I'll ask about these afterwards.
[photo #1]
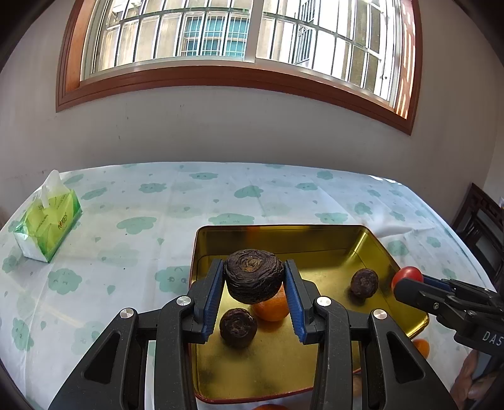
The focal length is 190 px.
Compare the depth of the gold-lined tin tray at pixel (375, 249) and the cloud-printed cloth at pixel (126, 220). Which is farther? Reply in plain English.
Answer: That's the cloud-printed cloth.
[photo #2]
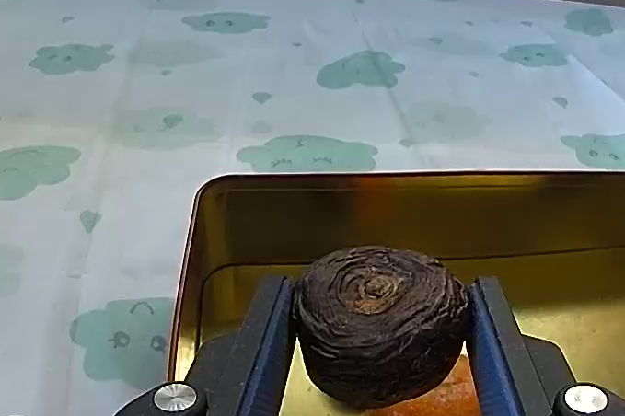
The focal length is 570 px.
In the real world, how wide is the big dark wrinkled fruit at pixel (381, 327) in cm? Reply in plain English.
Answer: Somewhere near 3.5 cm.
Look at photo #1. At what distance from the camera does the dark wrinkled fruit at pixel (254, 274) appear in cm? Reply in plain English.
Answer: I'd estimate 10.7 cm.
